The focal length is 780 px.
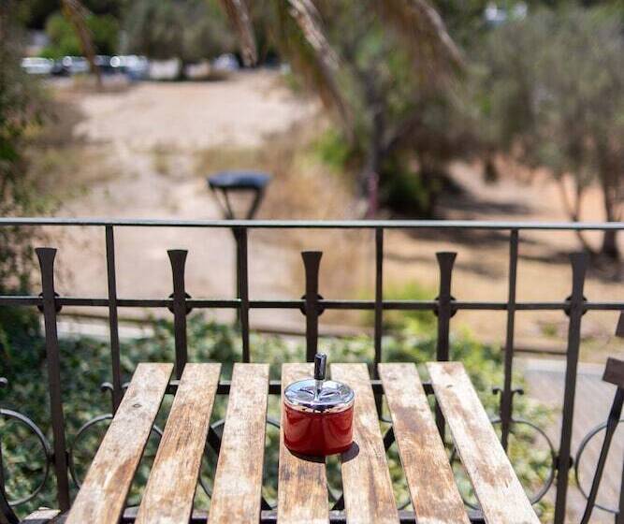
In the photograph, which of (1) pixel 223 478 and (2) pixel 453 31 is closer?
(1) pixel 223 478

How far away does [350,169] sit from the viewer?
19.5 meters

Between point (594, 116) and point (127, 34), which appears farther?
point (127, 34)

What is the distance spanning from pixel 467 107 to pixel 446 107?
1.27m

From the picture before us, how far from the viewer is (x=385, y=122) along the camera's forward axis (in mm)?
18828

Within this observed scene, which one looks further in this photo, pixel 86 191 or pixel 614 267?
pixel 614 267

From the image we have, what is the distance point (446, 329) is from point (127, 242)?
12466mm

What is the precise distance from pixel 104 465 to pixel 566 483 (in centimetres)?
166

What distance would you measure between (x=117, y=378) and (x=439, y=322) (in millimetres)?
1094

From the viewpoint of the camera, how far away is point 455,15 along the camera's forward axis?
1738cm

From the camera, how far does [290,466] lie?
1772 mm

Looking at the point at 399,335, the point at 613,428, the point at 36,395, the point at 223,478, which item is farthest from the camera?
the point at 399,335

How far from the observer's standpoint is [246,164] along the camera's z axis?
19094 millimetres

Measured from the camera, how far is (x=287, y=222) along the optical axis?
2541mm

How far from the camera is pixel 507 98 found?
17.4 m

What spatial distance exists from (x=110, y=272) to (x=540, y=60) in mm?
15914

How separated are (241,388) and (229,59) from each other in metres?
33.9

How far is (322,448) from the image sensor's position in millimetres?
1803

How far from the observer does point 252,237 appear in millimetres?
15328

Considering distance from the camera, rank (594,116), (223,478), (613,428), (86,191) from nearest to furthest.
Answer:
(223,478)
(613,428)
(86,191)
(594,116)

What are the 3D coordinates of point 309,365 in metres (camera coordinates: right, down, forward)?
(-0.01, 0.32, 2.40)

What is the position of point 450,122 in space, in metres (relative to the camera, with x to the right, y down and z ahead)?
(3.35, -3.38, 18.73)

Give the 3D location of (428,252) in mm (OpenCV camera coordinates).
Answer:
(2503, -210, 16594)
